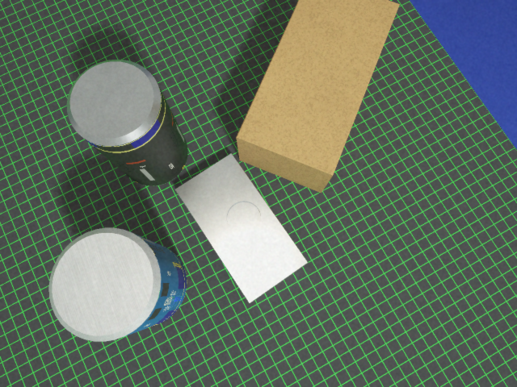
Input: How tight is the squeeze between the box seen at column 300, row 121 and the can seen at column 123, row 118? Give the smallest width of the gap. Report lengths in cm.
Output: About 5.0 centimeters
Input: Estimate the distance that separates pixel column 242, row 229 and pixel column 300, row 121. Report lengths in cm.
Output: About 11.2 centimeters
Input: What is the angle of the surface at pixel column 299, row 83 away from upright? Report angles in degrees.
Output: About 90 deg
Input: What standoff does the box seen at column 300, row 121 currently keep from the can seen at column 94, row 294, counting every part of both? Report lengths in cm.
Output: About 10.8 centimeters
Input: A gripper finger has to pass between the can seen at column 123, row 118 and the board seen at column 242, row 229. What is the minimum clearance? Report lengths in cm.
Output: About 1.2 centimeters
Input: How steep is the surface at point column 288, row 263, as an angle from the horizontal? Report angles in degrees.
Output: About 0 deg
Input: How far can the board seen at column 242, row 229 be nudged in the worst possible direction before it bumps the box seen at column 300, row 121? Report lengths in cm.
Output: About 0.4 centimeters
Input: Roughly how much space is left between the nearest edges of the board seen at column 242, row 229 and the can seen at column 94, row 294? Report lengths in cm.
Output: About 3.1 centimeters
